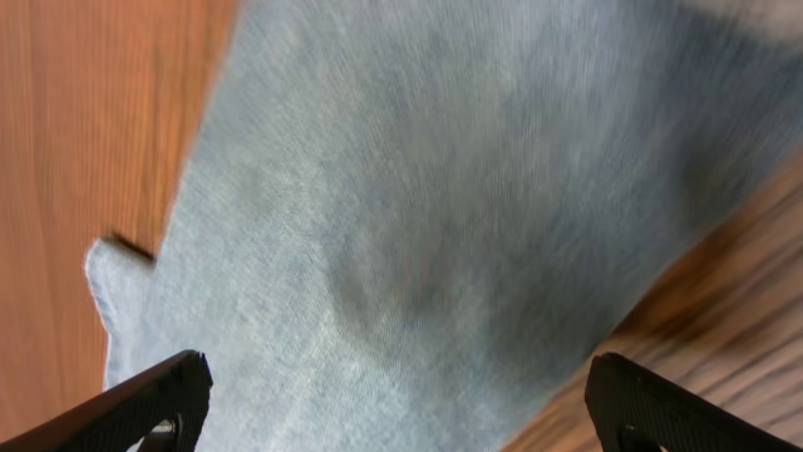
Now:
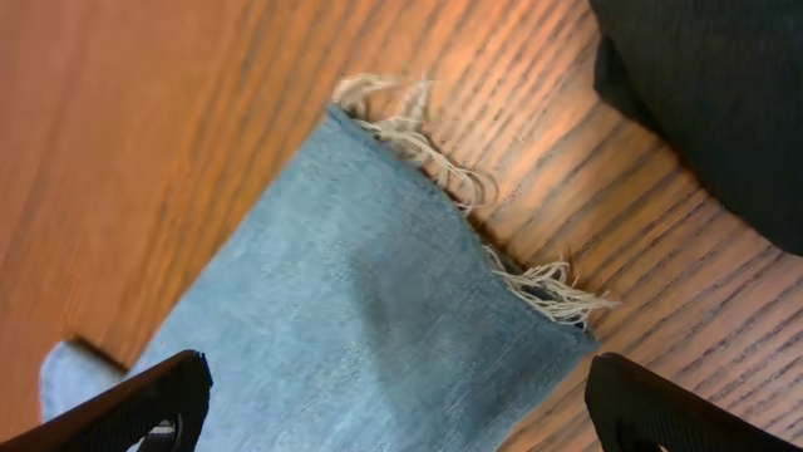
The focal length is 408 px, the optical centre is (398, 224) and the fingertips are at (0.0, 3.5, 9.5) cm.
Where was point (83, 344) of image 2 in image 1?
[119, 240]
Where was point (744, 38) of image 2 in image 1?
out of view
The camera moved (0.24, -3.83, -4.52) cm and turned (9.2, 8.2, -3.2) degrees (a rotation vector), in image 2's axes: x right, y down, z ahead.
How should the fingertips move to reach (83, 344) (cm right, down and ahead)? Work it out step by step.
Match in image 1: (119, 240)
Lens distortion: small
Without the rotation = (119, 240) rotated by (-9.2, -8.2, 3.2) degrees = (14, 293)
Shift in x = 14 - 83 = -69 px
Pixels from centre = 14 - 398 = -384 px
Depth = (focal length * move right - pixels from centre * move ahead) / shift = (408 * 0.24 - (-384) * (-4.52)) / (-69) = (97.92 - 1735.68) / (-69) = -1637.76 / (-69) = 23.7 cm
Right of the camera ≈ -18.5 cm
Down from the camera ≈ 7.1 cm
From the fingertips = (right, down, depth) - fingertips = (-18.5, 7.1, 23.7) - (0.0, 3.5, 9.5) = (-18.5, 3.6, 14.2) cm
Between the fingers? no
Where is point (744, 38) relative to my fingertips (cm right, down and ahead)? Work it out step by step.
Match in image 1: out of view, so can't triangulate
Depth by eye ≈ 9.6 cm
Right of the camera = (x - centre x) * depth / focal length = (744 - 398) * 9.6 / 408 = 8.1 cm
Down from the camera = (y - centre y) * depth / focal length = (38 - 224) * 9.6 / 408 = -4.4 cm
From the fingertips = (right, down, depth) - fingertips = (8.1, -4.4, 9.6) - (0.0, 3.5, 9.5) = (8.1, -7.9, 0.1) cm
Between the fingers? no
